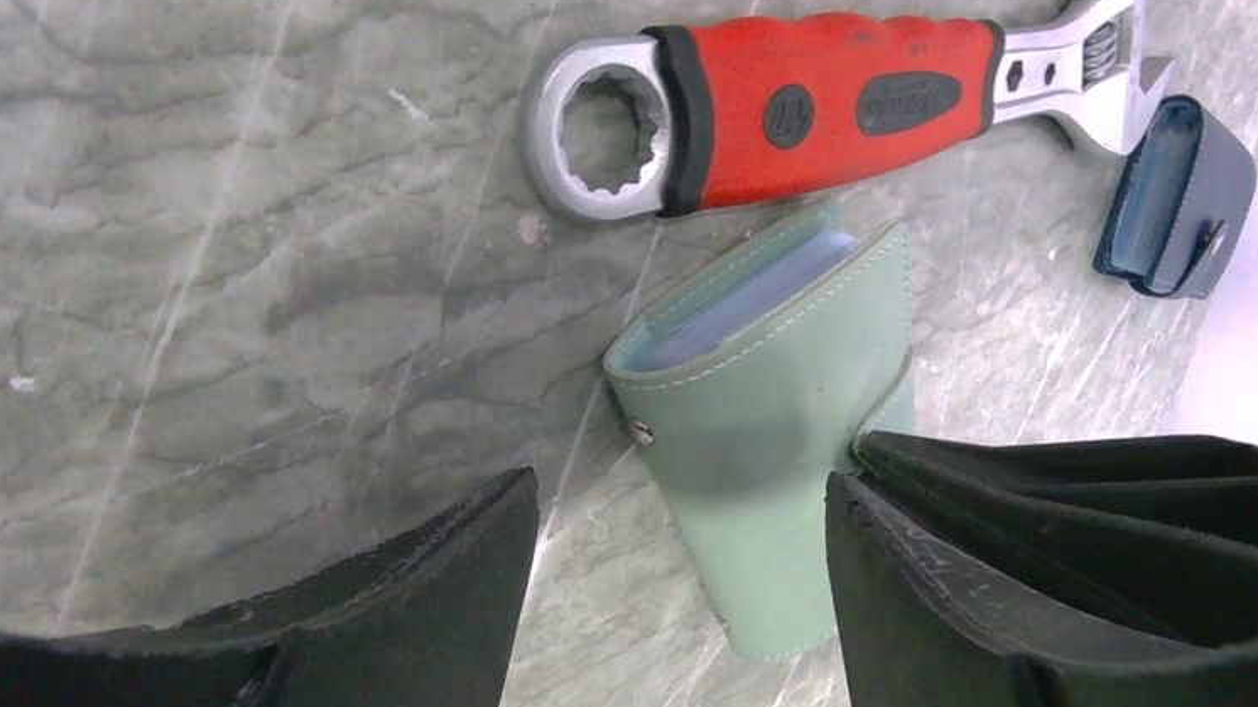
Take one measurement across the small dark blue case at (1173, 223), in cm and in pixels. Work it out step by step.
Physical size ~ 7.5 cm
Opposite edges: (1145, 294), (1215, 119)
Size in pixels = sqrt((1215 - 1145)**2 + (294 - 119)**2) = 188 px
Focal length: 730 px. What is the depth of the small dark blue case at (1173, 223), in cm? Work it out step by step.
Depth = focal length * physical size / size in pixels = 730 * 7.5 / 188 = 29.1 cm
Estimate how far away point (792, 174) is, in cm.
15.5
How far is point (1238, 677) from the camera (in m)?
0.038
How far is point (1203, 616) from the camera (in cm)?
10.7
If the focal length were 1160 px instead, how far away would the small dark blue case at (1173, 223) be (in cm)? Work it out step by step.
Depth = focal length * physical size / size in pixels = 1160 * 7.5 / 188 = 46.3 cm
